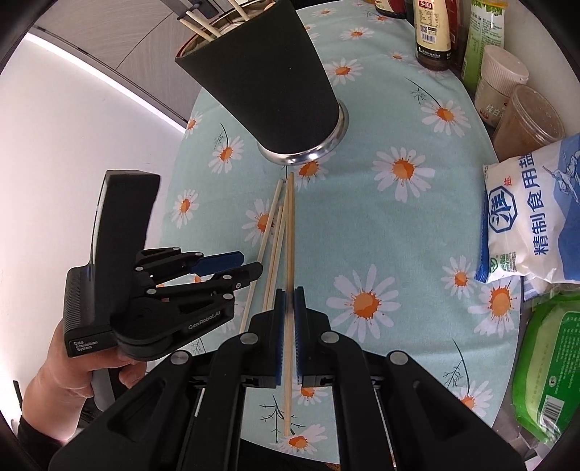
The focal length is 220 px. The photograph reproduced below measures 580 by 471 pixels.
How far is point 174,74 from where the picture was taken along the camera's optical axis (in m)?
0.973

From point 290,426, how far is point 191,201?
32.3cm

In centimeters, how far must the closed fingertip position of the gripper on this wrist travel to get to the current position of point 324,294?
8.0

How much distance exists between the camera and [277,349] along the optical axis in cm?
7.6

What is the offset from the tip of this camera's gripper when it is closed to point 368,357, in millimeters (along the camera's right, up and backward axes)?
(29, -7, 59)

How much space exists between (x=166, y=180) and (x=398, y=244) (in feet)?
5.554

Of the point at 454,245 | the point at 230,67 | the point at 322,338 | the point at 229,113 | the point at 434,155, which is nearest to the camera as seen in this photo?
the point at 322,338

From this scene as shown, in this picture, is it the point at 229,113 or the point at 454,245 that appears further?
the point at 229,113

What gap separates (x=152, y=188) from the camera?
3.75 inches

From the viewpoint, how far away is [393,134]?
0.200 meters

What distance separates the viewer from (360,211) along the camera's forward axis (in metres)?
0.201

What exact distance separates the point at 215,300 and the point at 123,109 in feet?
5.469

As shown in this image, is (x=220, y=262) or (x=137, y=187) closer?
(x=137, y=187)

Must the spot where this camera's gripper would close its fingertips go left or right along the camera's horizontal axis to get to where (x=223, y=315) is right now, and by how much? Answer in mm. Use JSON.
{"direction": "left", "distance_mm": 43}

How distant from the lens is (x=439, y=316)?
0.152 metres

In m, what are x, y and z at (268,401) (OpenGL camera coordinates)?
(-0.021, -0.177, -0.197)

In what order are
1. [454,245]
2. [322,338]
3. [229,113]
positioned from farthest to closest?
1. [229,113]
2. [454,245]
3. [322,338]

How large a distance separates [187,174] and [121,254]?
27.4 centimetres

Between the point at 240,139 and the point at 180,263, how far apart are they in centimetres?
19.9

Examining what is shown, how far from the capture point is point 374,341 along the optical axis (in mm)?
172

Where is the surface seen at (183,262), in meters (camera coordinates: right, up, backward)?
(-0.096, -0.020, -0.190)

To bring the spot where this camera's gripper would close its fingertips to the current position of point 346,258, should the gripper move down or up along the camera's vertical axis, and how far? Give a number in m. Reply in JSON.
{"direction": "up", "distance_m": 0.020}

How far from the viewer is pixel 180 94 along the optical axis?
1146 mm

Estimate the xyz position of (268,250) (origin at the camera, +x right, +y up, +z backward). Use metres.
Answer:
(-0.020, -0.011, -0.234)

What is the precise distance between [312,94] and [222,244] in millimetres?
194

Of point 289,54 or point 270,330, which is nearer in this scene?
point 270,330

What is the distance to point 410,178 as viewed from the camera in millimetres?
186
